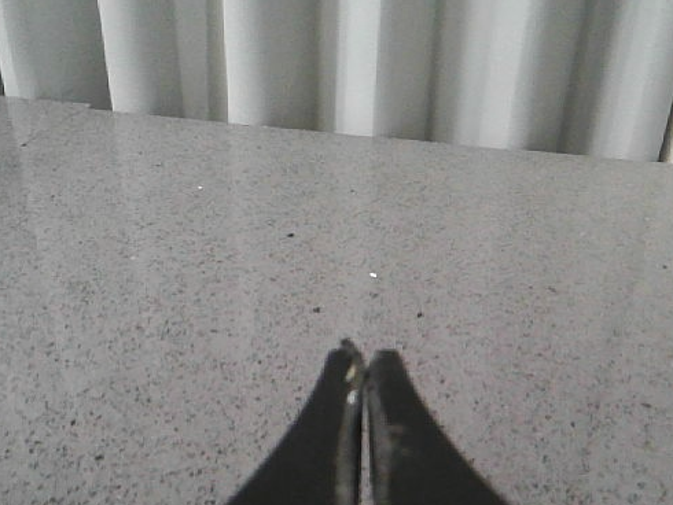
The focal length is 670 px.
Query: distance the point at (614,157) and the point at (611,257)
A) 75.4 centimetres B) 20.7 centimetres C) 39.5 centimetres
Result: B)
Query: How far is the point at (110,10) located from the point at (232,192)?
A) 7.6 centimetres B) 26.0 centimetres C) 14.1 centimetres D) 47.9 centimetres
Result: B)
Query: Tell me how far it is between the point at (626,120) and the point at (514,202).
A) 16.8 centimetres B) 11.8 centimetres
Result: A)
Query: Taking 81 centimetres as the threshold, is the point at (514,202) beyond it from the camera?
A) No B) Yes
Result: A)
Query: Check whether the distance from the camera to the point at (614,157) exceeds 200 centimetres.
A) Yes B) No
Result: B)
